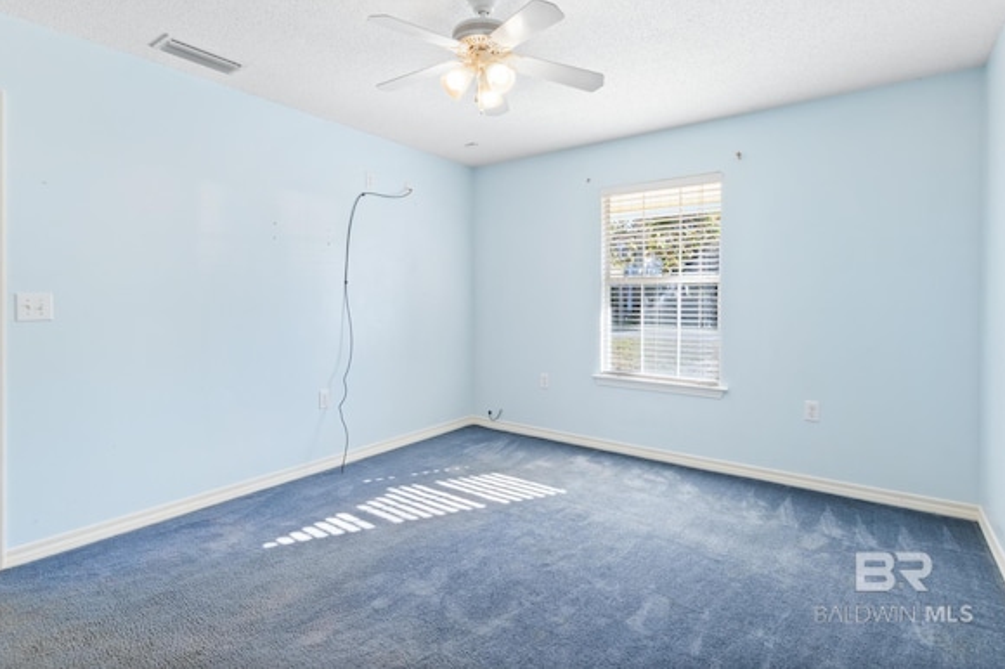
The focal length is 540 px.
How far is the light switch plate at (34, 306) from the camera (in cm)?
241.2
